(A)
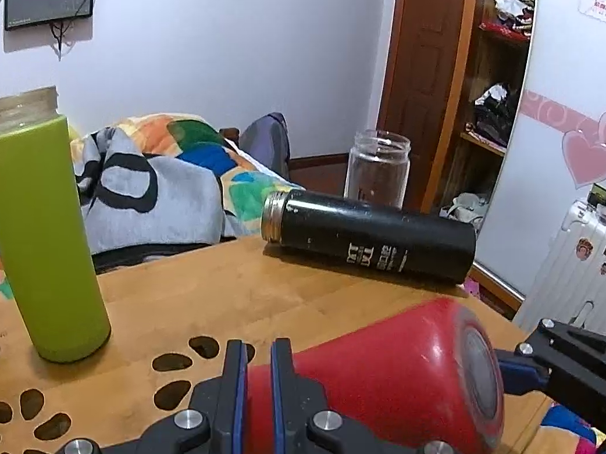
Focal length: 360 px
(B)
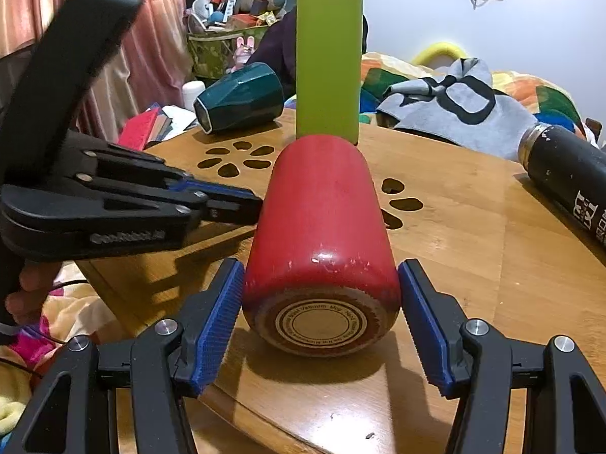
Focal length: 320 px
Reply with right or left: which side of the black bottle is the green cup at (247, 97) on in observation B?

left

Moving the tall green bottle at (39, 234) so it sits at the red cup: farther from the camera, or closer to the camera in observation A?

closer

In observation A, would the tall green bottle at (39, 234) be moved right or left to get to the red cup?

right

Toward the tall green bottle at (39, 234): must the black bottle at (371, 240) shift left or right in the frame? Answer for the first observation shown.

left

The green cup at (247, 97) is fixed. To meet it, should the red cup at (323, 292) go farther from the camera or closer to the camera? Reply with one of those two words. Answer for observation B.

farther

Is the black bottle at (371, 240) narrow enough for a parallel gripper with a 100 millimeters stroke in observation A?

yes

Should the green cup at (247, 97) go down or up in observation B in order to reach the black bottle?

down

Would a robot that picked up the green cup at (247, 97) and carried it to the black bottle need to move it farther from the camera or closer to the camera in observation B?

closer

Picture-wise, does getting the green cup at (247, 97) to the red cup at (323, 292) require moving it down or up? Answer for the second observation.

down

